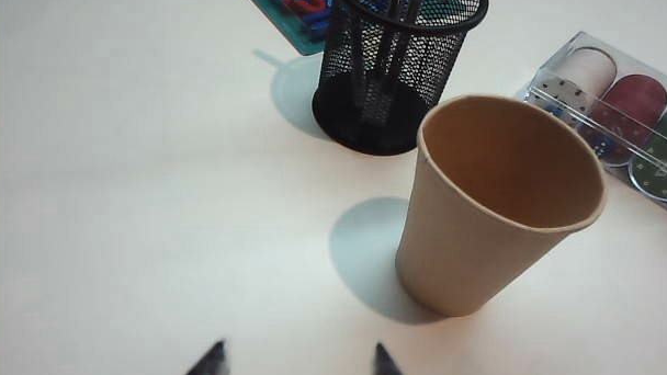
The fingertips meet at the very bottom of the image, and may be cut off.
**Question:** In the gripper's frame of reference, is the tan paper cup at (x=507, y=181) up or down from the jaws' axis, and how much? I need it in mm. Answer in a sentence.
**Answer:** The gripper's vertical error to the tan paper cup at (x=507, y=181), expressed in its own frame, is 48 millimeters down.

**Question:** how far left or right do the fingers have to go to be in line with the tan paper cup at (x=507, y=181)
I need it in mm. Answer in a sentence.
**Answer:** Laterally, the tan paper cup at (x=507, y=181) lies away from the gripper tips by 87 millimeters right.

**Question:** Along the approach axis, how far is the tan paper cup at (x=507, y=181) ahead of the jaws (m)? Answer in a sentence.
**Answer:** Counting only the direction the gripper points, the tan paper cup at (x=507, y=181) is ahead of the jaw tips by 0.148 meters.

